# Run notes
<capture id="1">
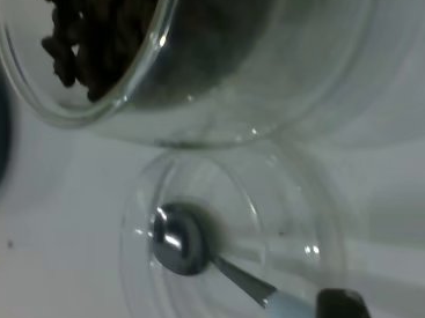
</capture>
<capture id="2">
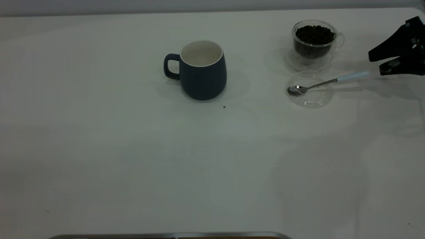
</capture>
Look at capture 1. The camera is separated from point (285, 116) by 225 millimeters.
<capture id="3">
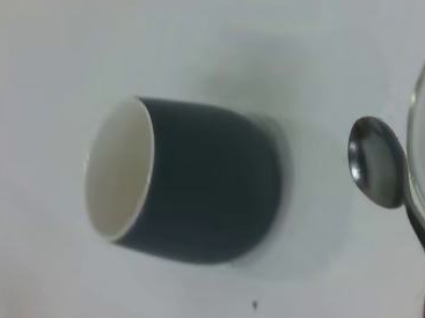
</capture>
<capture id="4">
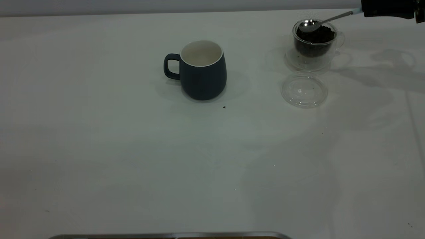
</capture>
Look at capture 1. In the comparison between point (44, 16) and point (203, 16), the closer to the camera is point (203, 16).
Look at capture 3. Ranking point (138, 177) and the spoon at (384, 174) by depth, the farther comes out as point (138, 177).
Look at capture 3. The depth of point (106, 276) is 560 millimeters.
